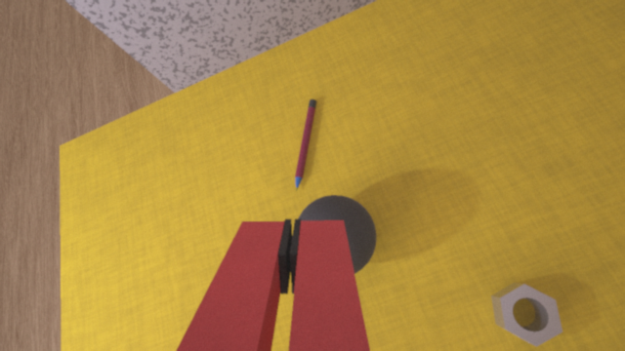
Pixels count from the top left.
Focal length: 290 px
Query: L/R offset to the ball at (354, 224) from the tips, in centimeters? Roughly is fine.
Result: Looks like 4 cm right.
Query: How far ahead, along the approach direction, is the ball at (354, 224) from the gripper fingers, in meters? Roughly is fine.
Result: 0.12 m or so.
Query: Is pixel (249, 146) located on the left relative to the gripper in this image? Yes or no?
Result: Yes.
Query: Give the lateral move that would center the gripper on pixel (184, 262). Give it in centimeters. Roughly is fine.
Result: 14 cm left to line up with pixel (184, 262).
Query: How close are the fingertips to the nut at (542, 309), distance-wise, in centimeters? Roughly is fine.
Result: Around 25 cm to the nut at (542, 309).
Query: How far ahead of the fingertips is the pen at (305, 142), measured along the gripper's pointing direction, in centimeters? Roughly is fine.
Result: 24 cm.
